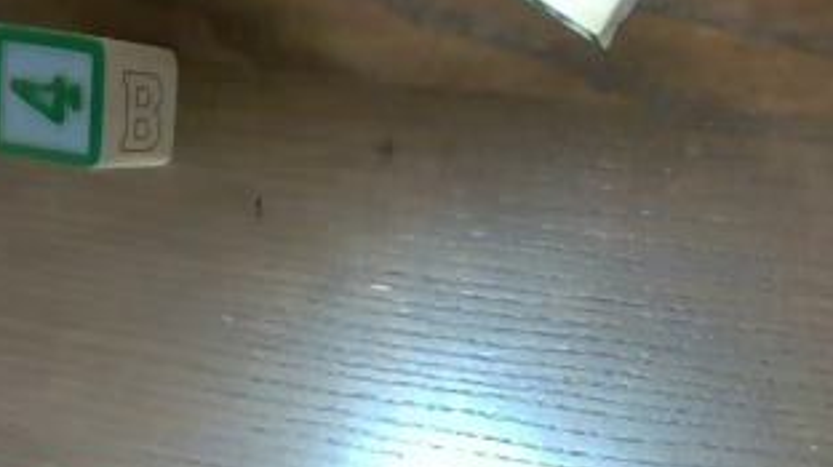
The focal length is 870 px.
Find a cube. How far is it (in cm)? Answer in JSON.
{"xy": [81, 89], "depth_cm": 19.4}
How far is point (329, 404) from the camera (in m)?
0.233
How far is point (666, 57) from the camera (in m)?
0.203
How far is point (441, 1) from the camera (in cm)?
20.8
